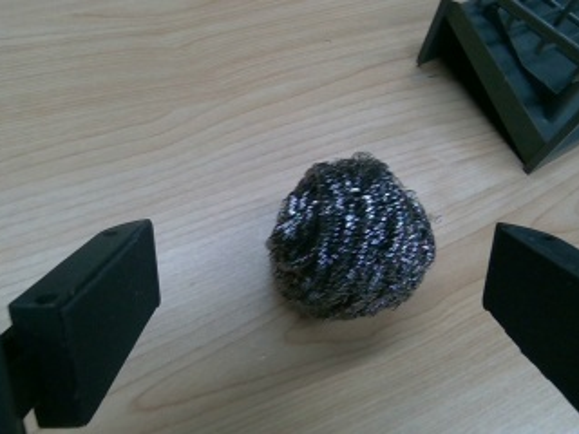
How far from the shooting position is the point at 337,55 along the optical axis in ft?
0.79

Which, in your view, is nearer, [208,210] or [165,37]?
[208,210]

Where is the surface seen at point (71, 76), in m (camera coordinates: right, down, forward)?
(-0.119, -0.076, 0.211)

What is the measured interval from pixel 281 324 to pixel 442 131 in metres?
0.14

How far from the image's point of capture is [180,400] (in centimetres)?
14.2

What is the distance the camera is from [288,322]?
159mm

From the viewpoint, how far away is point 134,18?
239 mm

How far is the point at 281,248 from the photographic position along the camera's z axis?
0.436ft

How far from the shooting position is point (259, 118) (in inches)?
8.25

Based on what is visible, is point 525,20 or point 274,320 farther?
point 525,20

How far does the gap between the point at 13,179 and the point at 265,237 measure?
0.391 feet

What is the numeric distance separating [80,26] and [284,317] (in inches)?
8.29

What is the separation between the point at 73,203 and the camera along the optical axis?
6.91 inches

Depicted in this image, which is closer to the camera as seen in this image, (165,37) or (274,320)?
(274,320)

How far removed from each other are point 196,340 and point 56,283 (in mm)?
92

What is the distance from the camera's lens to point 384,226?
0.415 feet

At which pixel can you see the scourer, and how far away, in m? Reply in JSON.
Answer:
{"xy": [350, 237], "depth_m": 0.123}

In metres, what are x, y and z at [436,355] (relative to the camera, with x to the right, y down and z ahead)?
(0.060, 0.056, 0.159)
